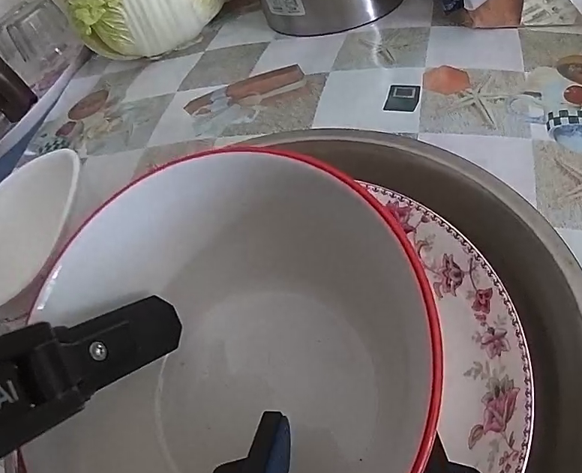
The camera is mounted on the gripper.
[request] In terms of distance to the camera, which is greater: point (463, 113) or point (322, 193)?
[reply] My answer is point (463, 113).
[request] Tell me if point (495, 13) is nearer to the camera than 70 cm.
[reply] Yep.
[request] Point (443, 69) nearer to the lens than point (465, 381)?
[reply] Nope.
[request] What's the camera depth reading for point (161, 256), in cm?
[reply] Close to 15 cm.
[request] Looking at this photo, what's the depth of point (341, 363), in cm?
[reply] Around 14 cm.
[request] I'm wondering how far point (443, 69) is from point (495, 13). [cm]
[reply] 7 cm or so.
